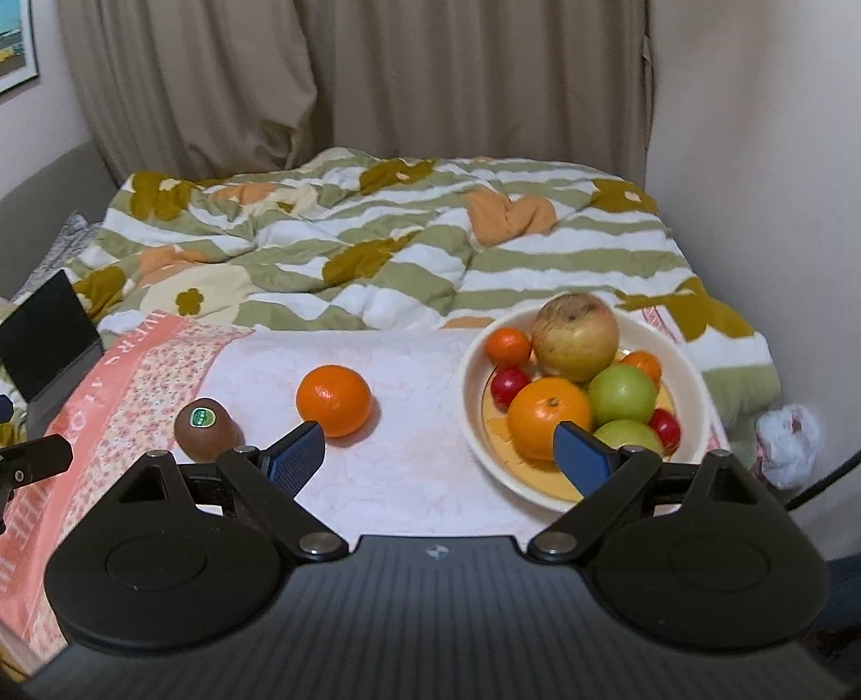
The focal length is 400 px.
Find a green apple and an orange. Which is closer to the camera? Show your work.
Green apple: at (623, 392), depth ≈ 25.6 cm
Orange: at (333, 394), depth ≈ 28.5 cm
Depths: 25.6 < 28.5
Closer: green apple
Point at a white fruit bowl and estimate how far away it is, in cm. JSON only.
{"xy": [683, 380], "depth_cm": 28.6}
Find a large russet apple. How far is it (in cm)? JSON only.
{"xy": [575, 329], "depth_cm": 28.5}
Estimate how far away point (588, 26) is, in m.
0.946
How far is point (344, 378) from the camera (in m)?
0.294
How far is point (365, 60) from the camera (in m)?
1.082
